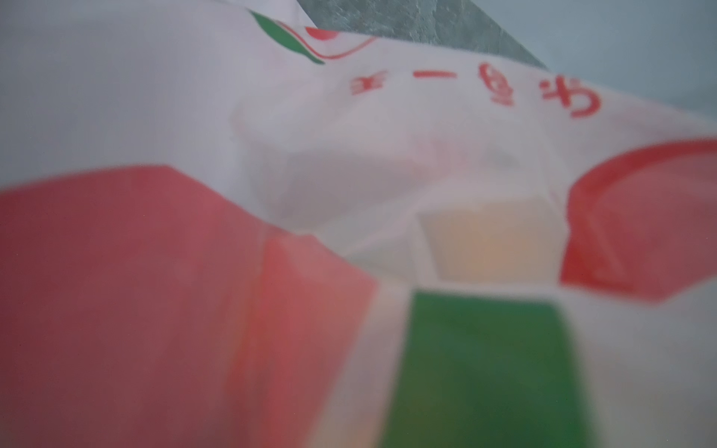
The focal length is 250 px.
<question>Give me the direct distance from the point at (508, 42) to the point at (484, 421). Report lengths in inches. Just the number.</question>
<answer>16.7</answer>
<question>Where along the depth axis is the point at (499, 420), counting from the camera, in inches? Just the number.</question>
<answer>2.5</answer>
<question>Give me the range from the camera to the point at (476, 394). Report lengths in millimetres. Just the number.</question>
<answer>70</answer>
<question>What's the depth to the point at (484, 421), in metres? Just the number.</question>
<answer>0.064</answer>
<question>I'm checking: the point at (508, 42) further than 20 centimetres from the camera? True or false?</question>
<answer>True.</answer>
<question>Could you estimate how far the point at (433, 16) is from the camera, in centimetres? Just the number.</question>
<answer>30.6</answer>
